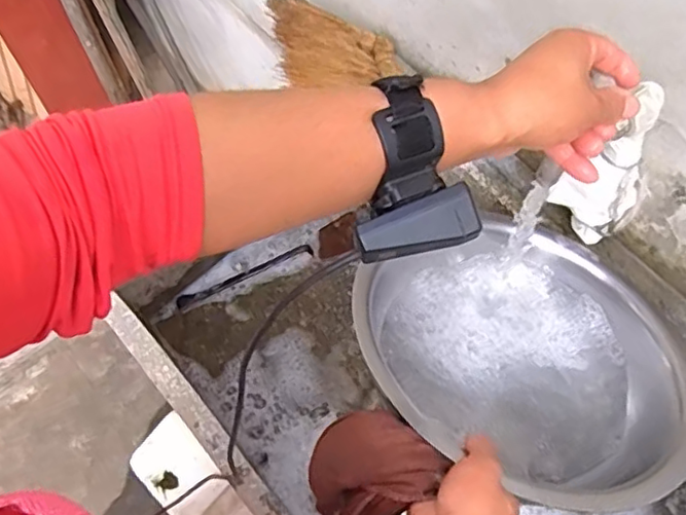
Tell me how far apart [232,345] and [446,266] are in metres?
0.35

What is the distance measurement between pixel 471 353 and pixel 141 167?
48.8 cm

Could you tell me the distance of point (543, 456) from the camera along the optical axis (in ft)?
2.15

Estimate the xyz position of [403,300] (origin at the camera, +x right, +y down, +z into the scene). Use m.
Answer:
(0.068, 0.049, 0.729)

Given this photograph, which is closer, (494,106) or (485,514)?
(494,106)

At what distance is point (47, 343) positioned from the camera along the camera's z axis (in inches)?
57.98

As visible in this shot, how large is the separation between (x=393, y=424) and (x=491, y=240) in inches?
12.65

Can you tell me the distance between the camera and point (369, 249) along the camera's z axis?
36.6 centimetres

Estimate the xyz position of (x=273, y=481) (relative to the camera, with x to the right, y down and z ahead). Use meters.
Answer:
(-0.093, 0.296, 0.846)

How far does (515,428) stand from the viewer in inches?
26.52

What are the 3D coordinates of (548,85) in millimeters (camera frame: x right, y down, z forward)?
(119, -99, 376)

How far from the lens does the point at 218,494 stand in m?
0.89

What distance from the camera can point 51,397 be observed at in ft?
4.82

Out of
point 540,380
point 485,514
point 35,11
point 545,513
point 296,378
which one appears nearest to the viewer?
point 485,514

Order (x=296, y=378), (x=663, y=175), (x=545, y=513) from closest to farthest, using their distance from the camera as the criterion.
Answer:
(x=663, y=175)
(x=545, y=513)
(x=296, y=378)

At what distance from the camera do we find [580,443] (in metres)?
0.67

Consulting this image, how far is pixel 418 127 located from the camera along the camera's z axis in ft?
1.15

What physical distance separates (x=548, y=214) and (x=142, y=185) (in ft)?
1.85

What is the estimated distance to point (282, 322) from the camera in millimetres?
938

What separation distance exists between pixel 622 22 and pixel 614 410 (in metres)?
0.39

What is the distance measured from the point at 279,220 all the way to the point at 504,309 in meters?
0.46

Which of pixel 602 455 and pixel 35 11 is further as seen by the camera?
pixel 35 11

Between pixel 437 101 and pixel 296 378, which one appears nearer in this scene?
pixel 437 101
